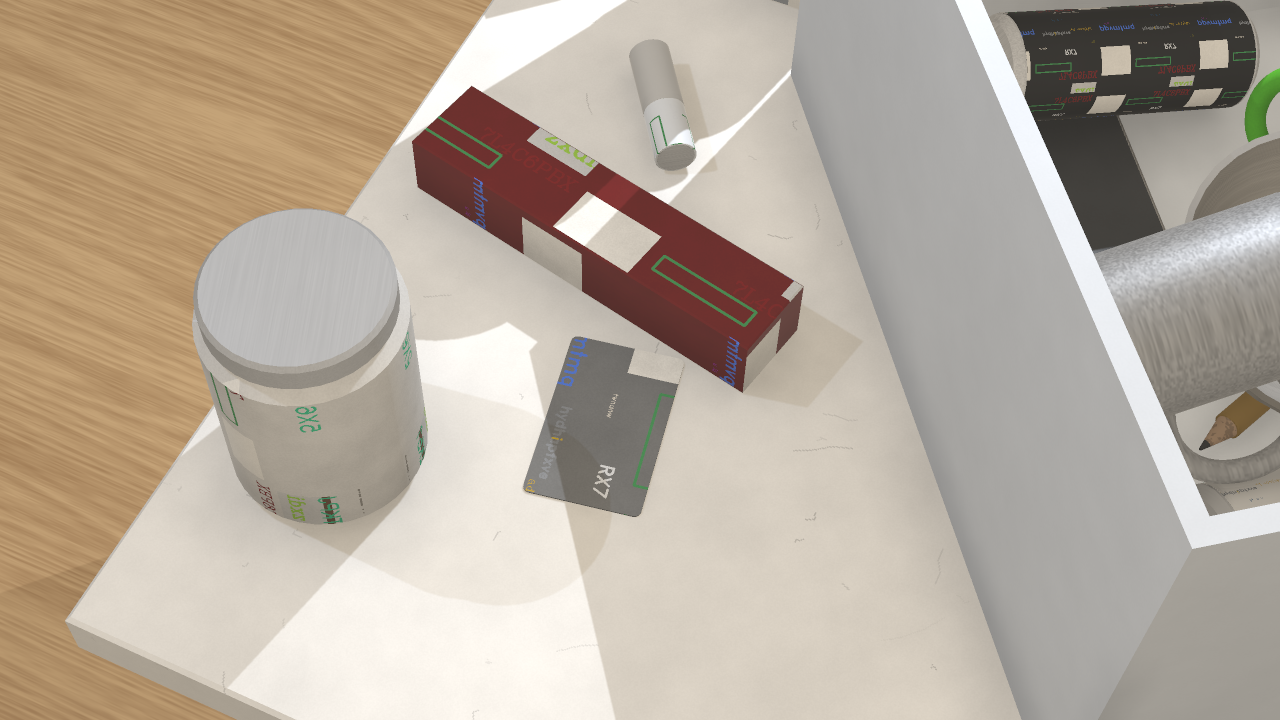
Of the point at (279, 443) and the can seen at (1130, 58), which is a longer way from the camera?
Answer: the can seen at (1130, 58)
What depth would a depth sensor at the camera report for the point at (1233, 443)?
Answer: about 86.8 centimetres
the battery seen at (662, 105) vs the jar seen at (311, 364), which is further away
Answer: the battery
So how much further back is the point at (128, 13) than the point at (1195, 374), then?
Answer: about 108.0 centimetres
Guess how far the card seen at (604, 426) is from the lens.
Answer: about 86.9 centimetres
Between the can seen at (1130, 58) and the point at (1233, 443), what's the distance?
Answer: about 19.2 centimetres
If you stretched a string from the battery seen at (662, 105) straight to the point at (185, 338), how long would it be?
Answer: about 78.6 centimetres
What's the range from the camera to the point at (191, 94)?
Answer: about 176.8 centimetres
